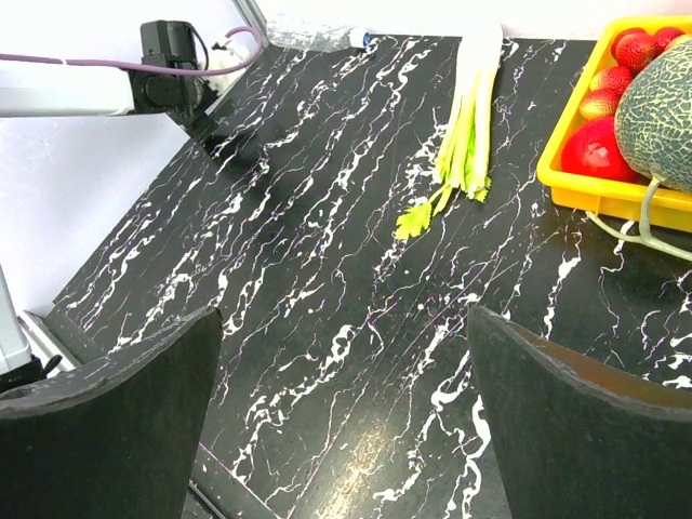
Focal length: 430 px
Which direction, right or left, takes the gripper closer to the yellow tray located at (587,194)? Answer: right
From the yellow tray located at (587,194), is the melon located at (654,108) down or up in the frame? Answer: up
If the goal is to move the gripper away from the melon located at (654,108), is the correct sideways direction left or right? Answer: left
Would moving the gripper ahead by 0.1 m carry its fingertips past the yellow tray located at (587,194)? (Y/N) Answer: N
